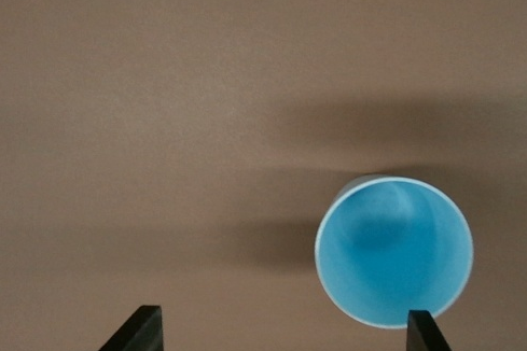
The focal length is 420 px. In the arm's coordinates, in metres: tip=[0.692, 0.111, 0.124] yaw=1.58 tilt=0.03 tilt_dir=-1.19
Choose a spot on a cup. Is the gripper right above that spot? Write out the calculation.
Cup: at (394, 251)
Going straight down, the gripper lands at: (302, 243)
Gap right in the image: about 0.063 m
Gap up in the image: about -0.005 m
Image right, in the arm's axes = (cos(yaw), sin(yaw)) = (cos(1.58), sin(1.58)) = (-0.009, 1.000)
Image up, in the arm's axes = (-sin(yaw), cos(yaw)) = (-1.000, -0.009)
Move = gap right * image right + gap up * image up = 0.063 * (-0.009, 1.000) + (-0.005) * (-1.000, -0.009) = (0.004, 0.063) m
Goal = tip + move = (0.692, 0.111) + (0.004, 0.063) = (0.696, 0.174) m
Length of the move = sqrt(0.004^2 + 0.063^2) = 0.063 m
Lined up (within 0.02 m)? 0.063 >= 0.02, so no
